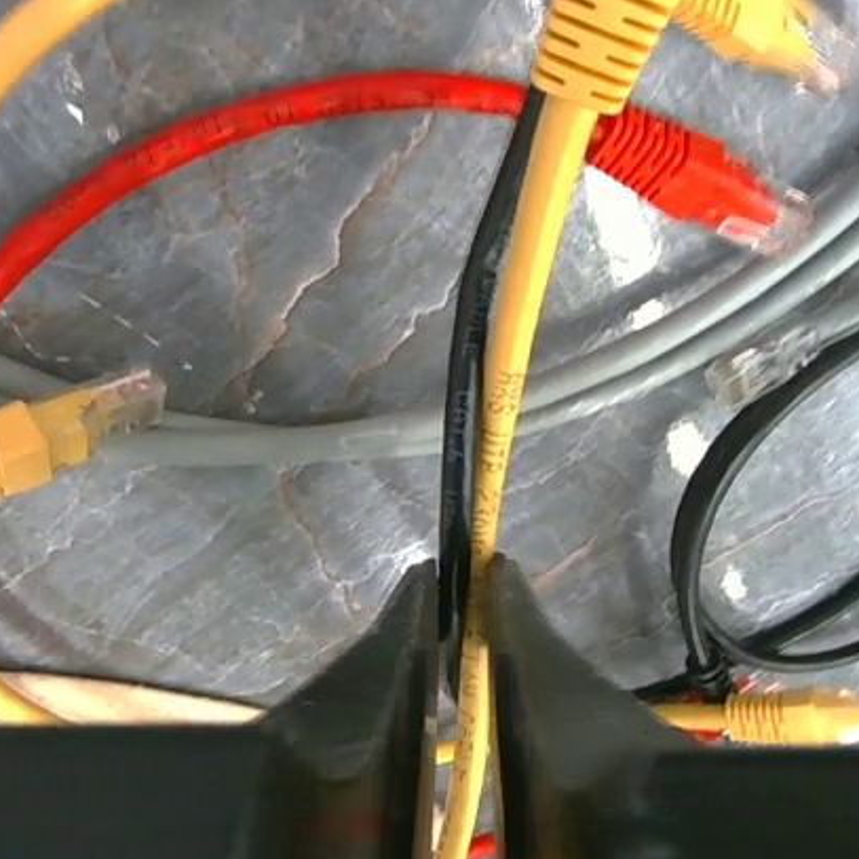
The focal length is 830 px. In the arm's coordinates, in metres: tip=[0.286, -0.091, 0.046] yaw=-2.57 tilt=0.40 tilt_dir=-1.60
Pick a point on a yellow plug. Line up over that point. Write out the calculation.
Yellow plug: at (741, 7)
Going straight down, the gripper lands at: (465, 577)
Gap right in the picture: about 0.041 m
Gap up in the picture: about 0.089 m
Picture right, in the arm's axes = (cos(yaw), sin(yaw)) = (cos(-2.57), sin(-2.57)) = (-0.841, -0.541)
Picture up, in the arm's axes = (-sin(yaw), cos(yaw)) = (0.541, -0.841)
Move = gap right * picture right + gap up * picture up = 0.041 * (-0.841, -0.541) + 0.089 * (0.541, -0.841) = (0.014, -0.097) m
Target = tip + move = (0.286, -0.091) + (0.014, -0.097) = (0.300, -0.188) m
Length of the move = sqrt(0.014^2 + (-0.097)^2) = 0.098 m
Already lined up (within 0.02 m)? 0.098 >= 0.02, so no
